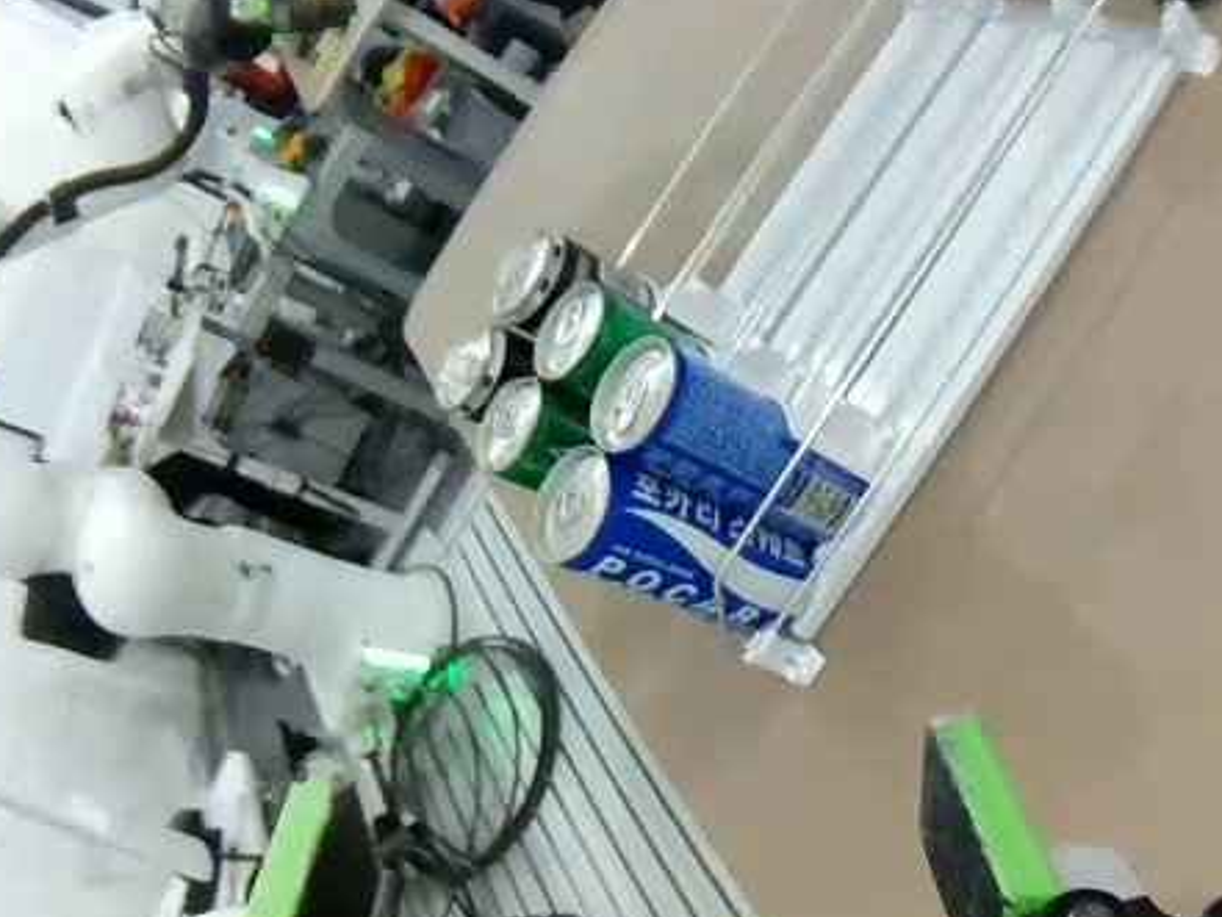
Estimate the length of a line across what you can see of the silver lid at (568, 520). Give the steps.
Physical size ≈ 5.0 cm
Edges: (558, 560), (586, 450)
Size in the image = √((586 - 558)² + (560 - 450)²) = 114 px
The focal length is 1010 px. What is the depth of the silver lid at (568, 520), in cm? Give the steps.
Distance = focal length · physical size / size in the image = 1010 · 5.0 / 114 = 44.3 cm
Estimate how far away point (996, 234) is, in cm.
48.7
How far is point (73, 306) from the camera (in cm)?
233.8
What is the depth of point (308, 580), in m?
0.926
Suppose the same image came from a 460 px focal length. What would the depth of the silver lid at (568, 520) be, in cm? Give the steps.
Distance = focal length · physical size / size in the image = 460 · 5.0 / 114 = 20.2 cm
